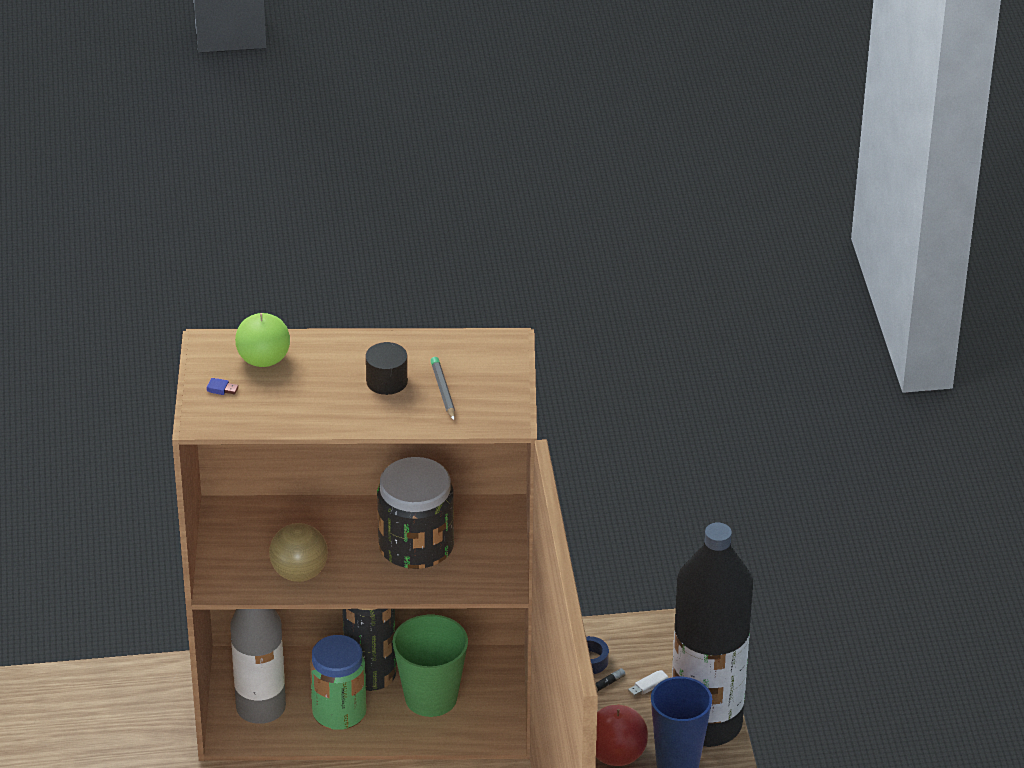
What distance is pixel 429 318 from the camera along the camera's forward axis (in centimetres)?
549.0

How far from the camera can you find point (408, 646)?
154.91 inches

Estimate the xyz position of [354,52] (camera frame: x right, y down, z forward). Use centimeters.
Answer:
(-29.2, -61.5, 607.6)

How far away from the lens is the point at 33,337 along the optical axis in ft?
17.868

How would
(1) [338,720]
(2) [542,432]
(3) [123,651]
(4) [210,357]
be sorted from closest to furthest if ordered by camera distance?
(4) [210,357]
(1) [338,720]
(3) [123,651]
(2) [542,432]

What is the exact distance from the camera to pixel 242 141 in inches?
230.86

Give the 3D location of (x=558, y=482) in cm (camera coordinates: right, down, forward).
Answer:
(7.4, 15.6, 518.3)

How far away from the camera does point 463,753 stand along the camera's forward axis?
3.888 m

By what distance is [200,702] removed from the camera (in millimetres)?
3834

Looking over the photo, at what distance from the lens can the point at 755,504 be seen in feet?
16.887

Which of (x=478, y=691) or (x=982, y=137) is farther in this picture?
(x=982, y=137)

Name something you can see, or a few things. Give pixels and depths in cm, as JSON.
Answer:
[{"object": "cup", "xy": [680, 721], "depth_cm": 378.5}, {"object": "cylinder", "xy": [386, 368], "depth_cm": 358.9}]

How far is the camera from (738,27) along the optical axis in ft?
20.162

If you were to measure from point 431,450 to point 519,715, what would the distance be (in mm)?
358

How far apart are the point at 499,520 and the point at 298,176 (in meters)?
2.060

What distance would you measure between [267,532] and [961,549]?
5.251 ft

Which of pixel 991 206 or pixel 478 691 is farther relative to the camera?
pixel 991 206

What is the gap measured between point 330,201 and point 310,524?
77.69 inches
